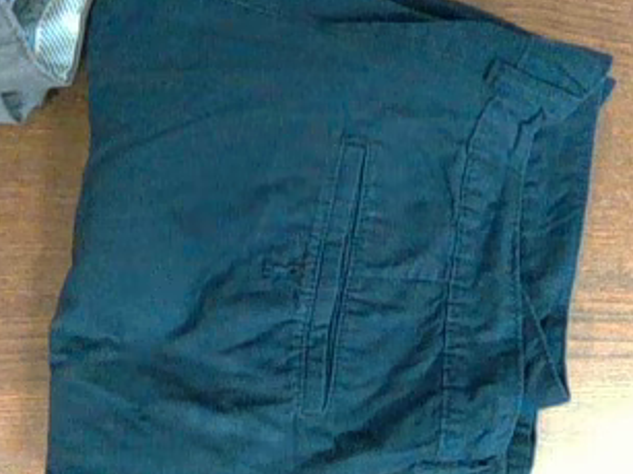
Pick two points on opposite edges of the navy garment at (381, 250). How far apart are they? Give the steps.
Actual size ≈ 25.0 cm
Endpoints: (79, 214), (572, 274)
Apparent size = √((572 - 79)² + (274 - 214)²) = 497 px
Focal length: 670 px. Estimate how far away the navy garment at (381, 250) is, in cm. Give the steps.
Distance from the camera = focal length × actual size / apparent size = 670 × 25.0 / 497 = 33.7 cm
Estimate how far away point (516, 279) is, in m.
0.348
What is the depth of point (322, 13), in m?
0.308
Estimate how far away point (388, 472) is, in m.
0.330
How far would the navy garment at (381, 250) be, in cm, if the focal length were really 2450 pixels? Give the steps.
Distance from the camera = focal length × actual size / apparent size = 2450 × 25.0 / 497 = 123.2 cm
